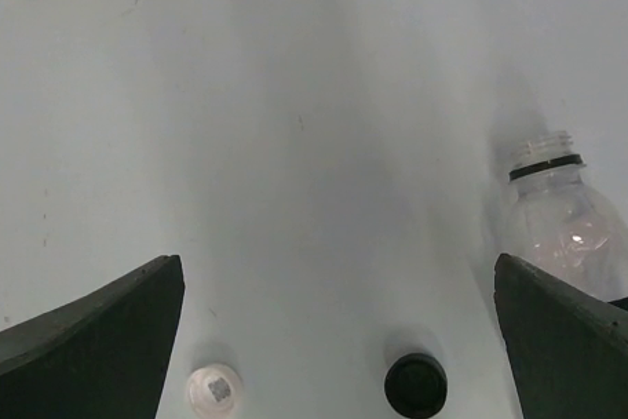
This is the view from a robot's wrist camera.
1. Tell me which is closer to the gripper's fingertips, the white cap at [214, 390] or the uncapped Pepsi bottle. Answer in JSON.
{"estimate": "uncapped Pepsi bottle"}
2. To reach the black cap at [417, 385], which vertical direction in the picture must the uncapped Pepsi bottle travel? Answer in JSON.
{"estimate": "down"}
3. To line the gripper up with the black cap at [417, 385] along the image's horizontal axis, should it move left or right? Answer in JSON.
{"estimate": "right"}
